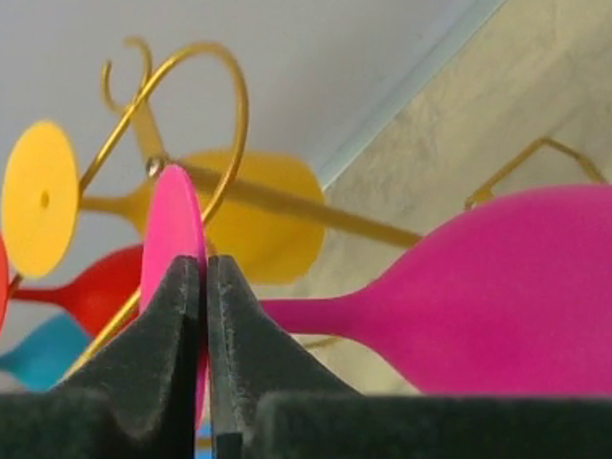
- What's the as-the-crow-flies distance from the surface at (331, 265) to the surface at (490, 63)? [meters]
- A string stretched from the surface at (331, 265) to the surface at (490, 63) would measure 0.221 m.
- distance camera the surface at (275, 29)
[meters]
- From the viewpoint of this photo, the surface at (275, 29) is 0.556 m away.
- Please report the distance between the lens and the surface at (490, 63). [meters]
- The distance from the camera to the surface at (490, 63) comes out to 0.582 m.
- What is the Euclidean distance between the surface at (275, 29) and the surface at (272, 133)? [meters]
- Taking depth into account, the surface at (275, 29) and the surface at (272, 133) are 0.112 m apart.
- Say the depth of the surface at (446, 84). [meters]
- From where the picture was taken, the surface at (446, 84) is about 0.608 m away.
